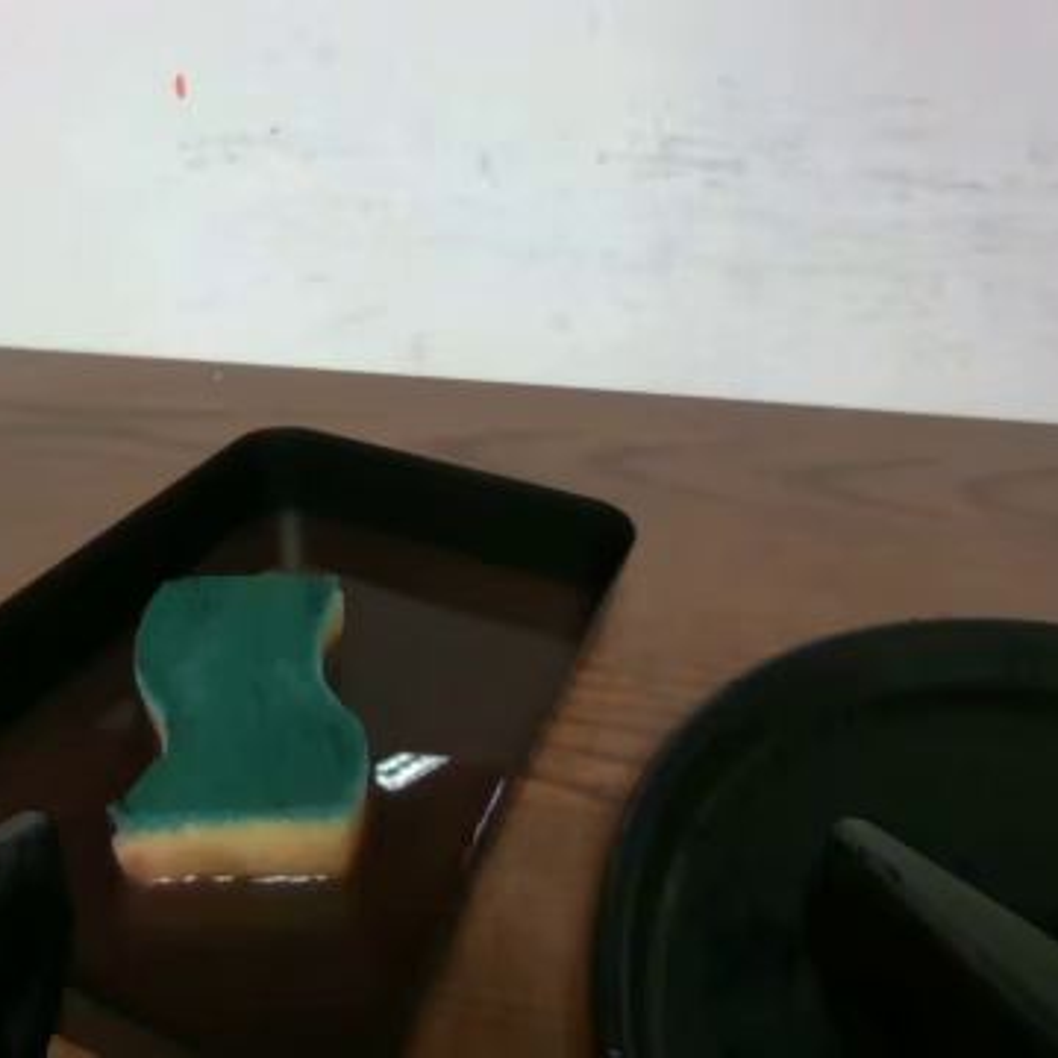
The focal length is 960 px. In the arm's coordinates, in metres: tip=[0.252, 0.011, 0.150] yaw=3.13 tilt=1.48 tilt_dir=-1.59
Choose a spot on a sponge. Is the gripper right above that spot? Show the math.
Sponge: pixel (242, 724)
Spot straight below the gripper: below the image
Gap right in the image ≈ -0.054 m
Gap up in the image ≈ 0.158 m
Image right, in the arm's axes = (cos(yaw), sin(yaw)) = (cos(3.13), sin(3.13)) = (-1.000, 0.012)
Image up, in the arm's axes = (-sin(yaw), cos(yaw)) = (-0.012, -1.000)
Move = gap right · image right + gap up · image up = -0.054 · (-1.000, 0.012) + 0.158 · (-0.012, -1.000) = (0.052, -0.159) m
New position = tip + move = (0.252, 0.011) + (0.052, -0.159) = (0.304, -0.148) m
Length of the move = √(0.052² + (-0.159)²) = 0.167 m
Lined up (within 0.02 m)? 0.167 ≥ 0.02, so no
